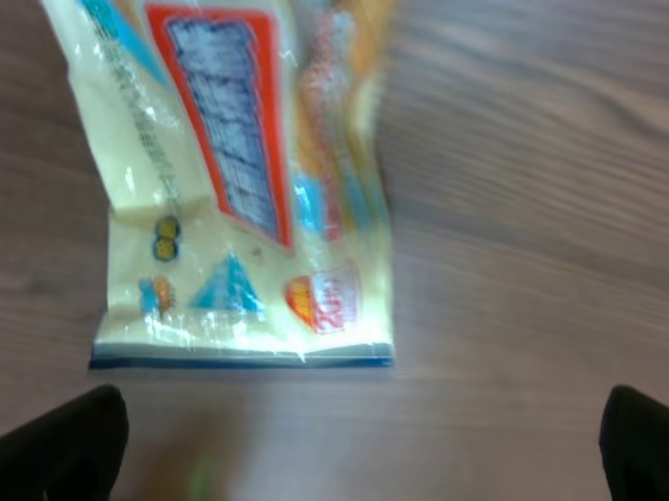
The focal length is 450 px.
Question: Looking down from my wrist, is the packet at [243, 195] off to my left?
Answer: Yep.

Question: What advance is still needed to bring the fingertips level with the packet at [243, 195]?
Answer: 9.2 centimeters.

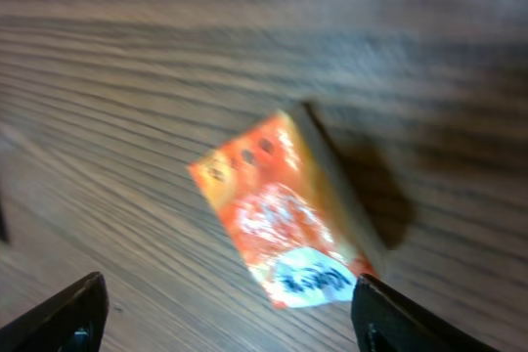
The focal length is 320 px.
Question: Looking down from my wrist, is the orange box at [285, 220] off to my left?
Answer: Nope.

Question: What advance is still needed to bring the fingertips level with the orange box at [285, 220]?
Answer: 2.5 centimeters.

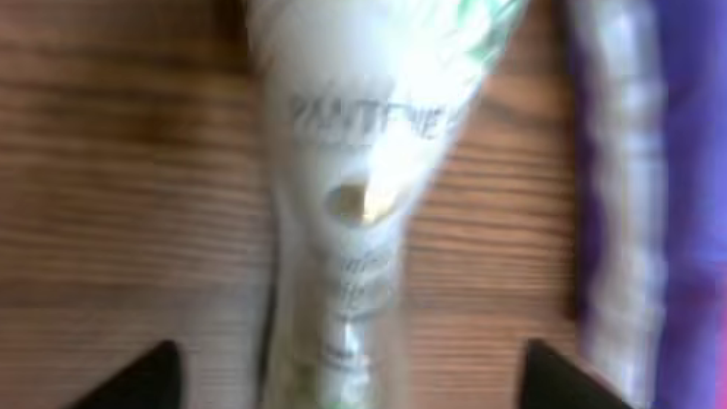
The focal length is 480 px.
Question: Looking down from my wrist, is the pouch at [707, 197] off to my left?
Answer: Nope.

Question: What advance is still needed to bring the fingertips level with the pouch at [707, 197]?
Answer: 1.9 centimeters.

